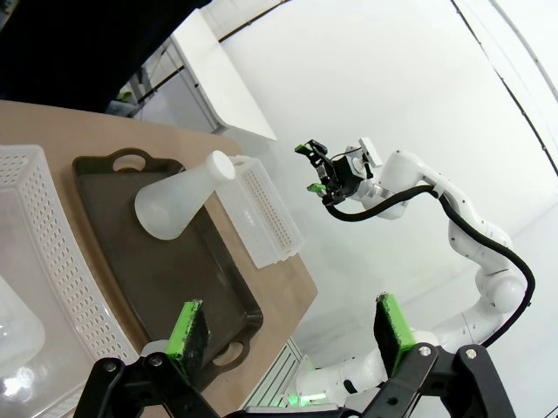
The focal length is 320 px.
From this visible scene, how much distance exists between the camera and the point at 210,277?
580 mm

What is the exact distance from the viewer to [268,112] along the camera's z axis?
5.264 feet

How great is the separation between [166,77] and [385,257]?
1.749 metres

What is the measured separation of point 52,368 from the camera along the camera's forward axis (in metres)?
0.251

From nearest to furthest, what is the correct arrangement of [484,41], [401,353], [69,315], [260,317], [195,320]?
[401,353] < [195,320] < [69,315] < [260,317] < [484,41]

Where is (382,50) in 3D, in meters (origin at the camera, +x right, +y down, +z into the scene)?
(0.522, -0.817, 1.378)

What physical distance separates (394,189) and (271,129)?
1.030 m

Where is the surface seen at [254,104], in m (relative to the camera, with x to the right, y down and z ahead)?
(-0.119, -0.549, 1.524)

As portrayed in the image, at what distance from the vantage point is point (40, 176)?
0.286 meters

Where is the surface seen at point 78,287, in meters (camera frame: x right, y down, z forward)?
(-0.216, 0.081, 0.290)

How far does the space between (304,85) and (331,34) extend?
0.317 m

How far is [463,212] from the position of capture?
0.592m

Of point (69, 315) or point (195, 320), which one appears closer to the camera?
point (195, 320)

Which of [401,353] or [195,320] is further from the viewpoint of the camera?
[195,320]

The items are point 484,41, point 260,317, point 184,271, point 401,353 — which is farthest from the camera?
point 484,41

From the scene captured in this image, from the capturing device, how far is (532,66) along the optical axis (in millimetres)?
1146

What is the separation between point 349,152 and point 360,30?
42.97 inches

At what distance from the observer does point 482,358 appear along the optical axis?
80mm

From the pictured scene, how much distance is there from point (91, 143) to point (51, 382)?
1.264 ft

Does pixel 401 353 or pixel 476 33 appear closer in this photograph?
pixel 401 353

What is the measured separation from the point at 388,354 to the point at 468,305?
1760mm

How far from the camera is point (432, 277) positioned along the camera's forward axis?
153.6cm

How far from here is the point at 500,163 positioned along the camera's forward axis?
4.259ft
